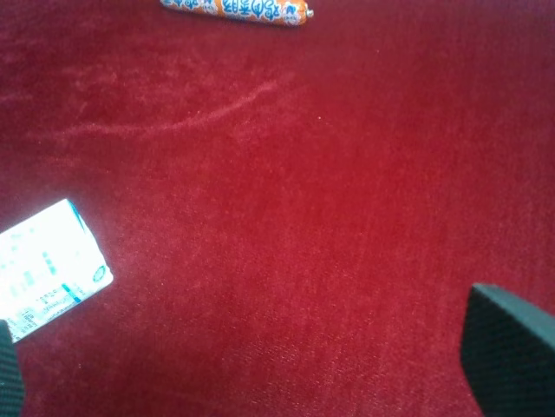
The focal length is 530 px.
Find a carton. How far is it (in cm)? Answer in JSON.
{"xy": [44, 269], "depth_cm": 37.3}
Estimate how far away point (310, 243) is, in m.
0.410
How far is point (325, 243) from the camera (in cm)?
40.9
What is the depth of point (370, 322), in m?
0.372
